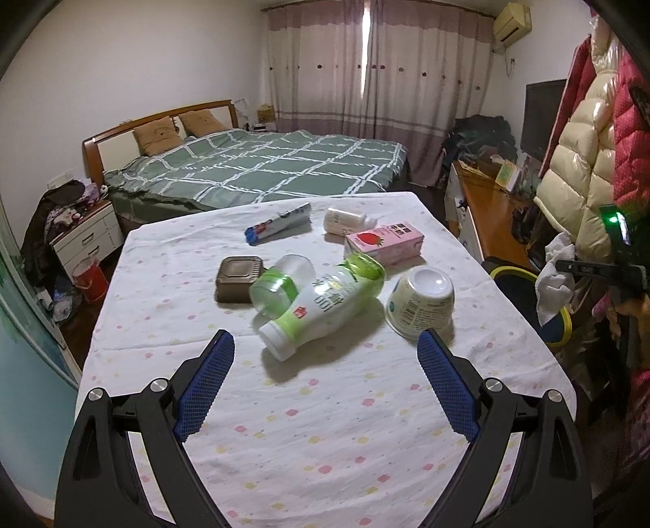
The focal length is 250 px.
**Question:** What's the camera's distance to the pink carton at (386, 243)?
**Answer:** 34cm

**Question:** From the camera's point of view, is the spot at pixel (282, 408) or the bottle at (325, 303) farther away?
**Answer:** the bottle at (325, 303)

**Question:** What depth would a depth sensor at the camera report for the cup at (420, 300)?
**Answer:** 24cm

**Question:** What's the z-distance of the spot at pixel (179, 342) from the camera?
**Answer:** 24cm

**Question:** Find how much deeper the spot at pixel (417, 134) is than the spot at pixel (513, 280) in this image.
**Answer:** 202cm

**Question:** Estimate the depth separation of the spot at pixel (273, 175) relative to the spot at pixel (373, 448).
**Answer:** 105cm

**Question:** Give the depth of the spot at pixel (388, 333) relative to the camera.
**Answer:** 27cm

